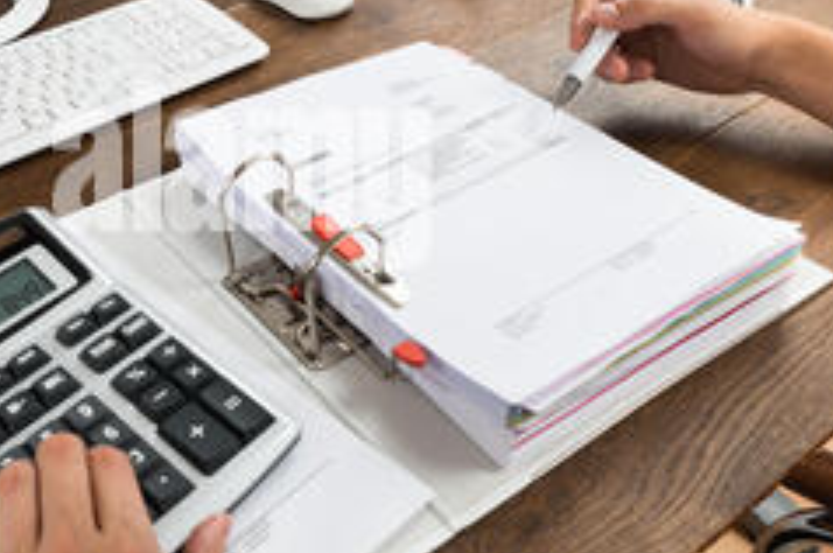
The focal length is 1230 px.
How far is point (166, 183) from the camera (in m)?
0.72
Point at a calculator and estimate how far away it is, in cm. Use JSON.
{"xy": [19, 386], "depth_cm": 56.1}
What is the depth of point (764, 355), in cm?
60.5
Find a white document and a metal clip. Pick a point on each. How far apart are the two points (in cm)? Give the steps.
White document: pixel (264, 537), depth ≈ 52.4 cm
Metal clip: pixel (295, 288), depth ≈ 62.5 cm
Difference across the image ≈ 10.2 cm
Depth difference = 62.5 - 52.4 = 10.1 cm
Straight-line distance = sqrt(difference across the image^2 + depth difference^2) = sqrt(10.2^2 + 10.1^2) = 14.4 cm
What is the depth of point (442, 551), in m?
0.53
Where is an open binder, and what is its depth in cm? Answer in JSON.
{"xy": [470, 239], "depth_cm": 61.5}
